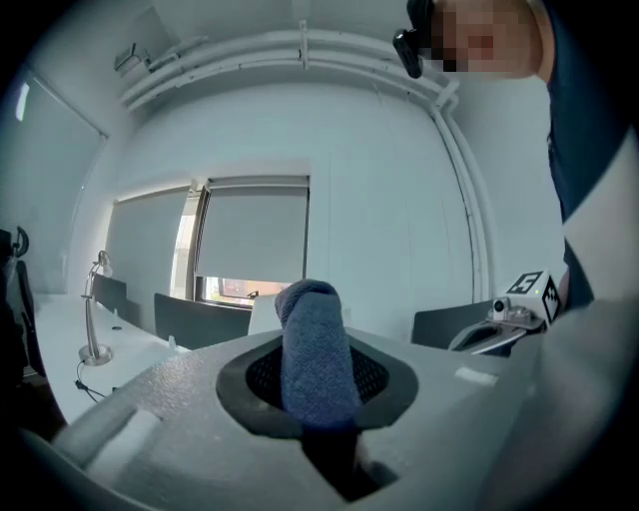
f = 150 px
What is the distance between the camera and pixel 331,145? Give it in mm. 767 mm
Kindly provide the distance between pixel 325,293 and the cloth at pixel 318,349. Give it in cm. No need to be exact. 3 cm
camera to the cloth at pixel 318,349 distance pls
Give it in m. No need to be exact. 0.06 m
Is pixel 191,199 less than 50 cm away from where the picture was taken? No
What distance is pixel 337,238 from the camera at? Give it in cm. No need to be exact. 69 cm
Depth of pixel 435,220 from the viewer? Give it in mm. 742 mm
